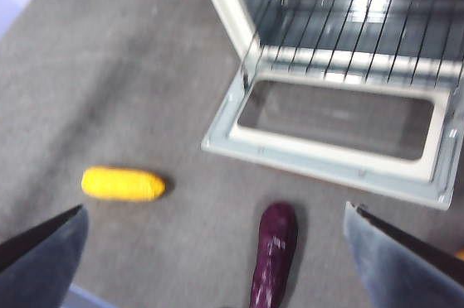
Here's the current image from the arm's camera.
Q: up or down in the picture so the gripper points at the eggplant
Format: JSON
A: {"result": "down"}
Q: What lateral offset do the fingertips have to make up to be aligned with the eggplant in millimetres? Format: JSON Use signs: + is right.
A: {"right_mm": 56}
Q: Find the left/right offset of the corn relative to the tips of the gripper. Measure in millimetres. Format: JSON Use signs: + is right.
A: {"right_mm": -134}
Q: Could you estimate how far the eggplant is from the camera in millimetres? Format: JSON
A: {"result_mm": 397}
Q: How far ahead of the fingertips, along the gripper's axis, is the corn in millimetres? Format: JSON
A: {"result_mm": 338}
